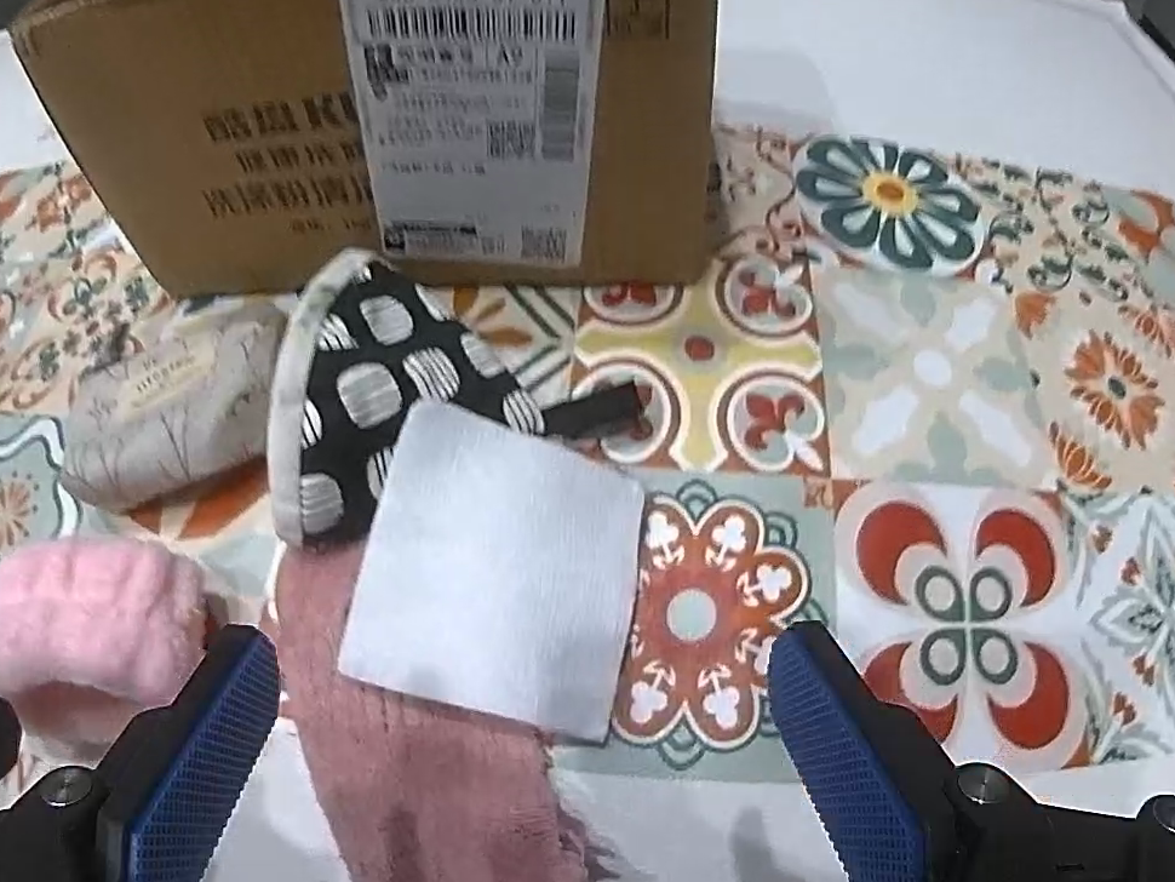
Operator: Which direction, right or left, would a camera pan that heads away from the grey pouch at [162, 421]?
Robot: right
Operator: Would rotating the camera to the left push the grey pouch further from the centre of view?
Robot: no
